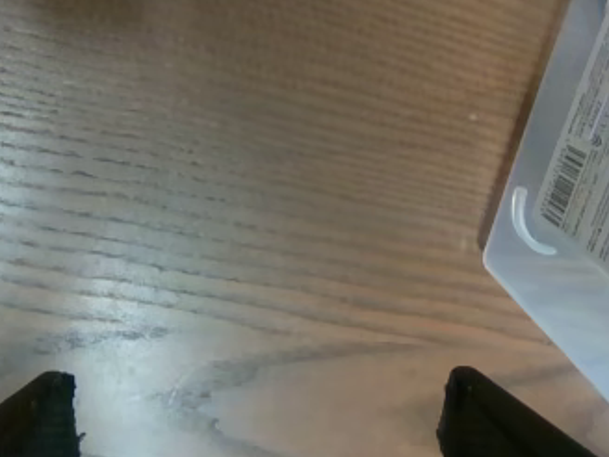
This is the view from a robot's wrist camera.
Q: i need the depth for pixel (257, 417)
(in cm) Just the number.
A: 25.4
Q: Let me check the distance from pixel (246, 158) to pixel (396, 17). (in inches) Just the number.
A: 2.6
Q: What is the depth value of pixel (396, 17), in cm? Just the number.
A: 19.1
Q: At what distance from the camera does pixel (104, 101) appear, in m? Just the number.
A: 0.174
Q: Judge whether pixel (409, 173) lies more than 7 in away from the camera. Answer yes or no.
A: yes
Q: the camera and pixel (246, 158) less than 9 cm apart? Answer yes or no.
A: no
